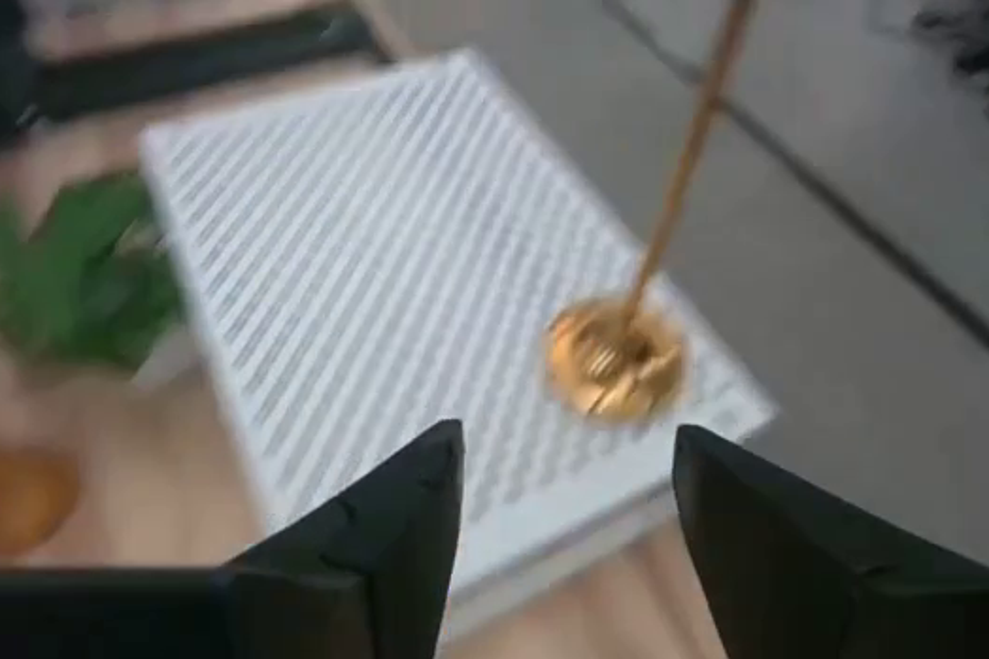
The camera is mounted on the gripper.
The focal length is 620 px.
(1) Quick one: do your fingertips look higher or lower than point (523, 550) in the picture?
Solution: Higher
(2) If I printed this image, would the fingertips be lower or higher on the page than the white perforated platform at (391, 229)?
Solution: Lower
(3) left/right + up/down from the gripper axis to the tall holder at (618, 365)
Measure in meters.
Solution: 0.036 m to the right / 0.049 m down
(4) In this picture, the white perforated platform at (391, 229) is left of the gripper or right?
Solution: Left
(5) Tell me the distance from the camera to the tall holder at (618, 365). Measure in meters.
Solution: Approx. 0.275 m
